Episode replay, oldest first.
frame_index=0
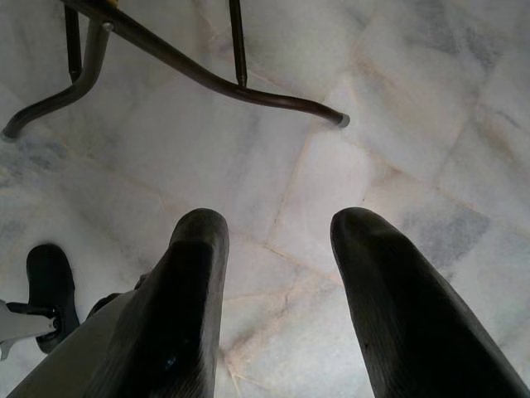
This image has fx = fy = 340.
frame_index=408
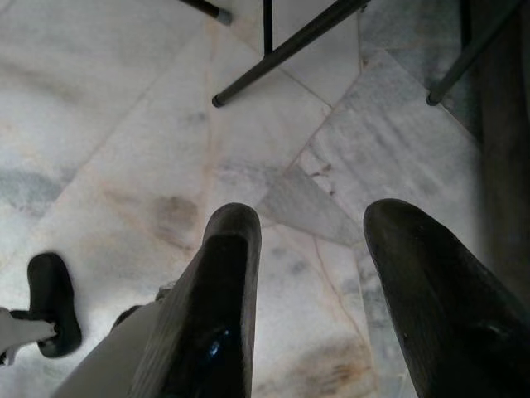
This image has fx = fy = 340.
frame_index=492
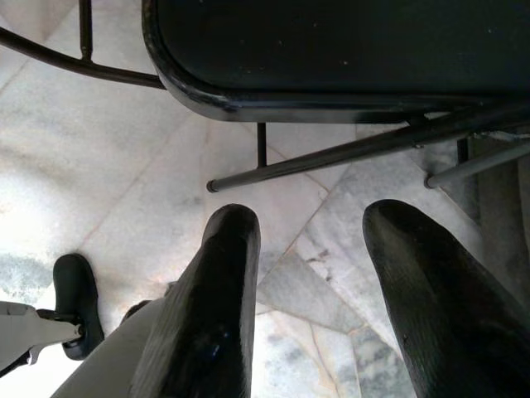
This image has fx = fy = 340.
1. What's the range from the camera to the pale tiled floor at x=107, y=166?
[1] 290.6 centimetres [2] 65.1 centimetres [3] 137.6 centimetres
[2] 65.1 centimetres
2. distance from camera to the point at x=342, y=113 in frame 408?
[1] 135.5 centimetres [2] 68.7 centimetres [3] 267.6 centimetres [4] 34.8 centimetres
[2] 68.7 centimetres
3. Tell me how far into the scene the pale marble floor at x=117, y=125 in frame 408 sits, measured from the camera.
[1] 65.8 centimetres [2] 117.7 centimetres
[1] 65.8 centimetres
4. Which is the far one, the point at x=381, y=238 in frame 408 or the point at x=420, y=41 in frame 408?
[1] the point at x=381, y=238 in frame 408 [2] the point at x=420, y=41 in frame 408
[2] the point at x=420, y=41 in frame 408
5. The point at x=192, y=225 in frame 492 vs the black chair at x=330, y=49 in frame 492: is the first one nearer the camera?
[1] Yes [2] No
[2] No
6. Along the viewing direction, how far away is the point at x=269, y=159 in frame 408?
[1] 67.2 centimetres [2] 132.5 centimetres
[1] 67.2 centimetres
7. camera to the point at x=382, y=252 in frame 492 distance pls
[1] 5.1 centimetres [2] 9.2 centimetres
[2] 9.2 centimetres
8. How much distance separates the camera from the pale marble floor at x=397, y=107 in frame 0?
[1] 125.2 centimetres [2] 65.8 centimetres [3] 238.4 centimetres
[2] 65.8 centimetres
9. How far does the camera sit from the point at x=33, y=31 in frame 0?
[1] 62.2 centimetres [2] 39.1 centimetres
[1] 62.2 centimetres
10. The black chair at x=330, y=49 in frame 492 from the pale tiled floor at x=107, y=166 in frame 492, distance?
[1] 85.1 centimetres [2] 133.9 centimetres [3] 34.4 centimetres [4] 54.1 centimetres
[4] 54.1 centimetres
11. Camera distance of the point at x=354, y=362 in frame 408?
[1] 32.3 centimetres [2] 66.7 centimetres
[2] 66.7 centimetres
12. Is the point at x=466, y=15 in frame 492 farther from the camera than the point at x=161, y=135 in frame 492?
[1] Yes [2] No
[2] No
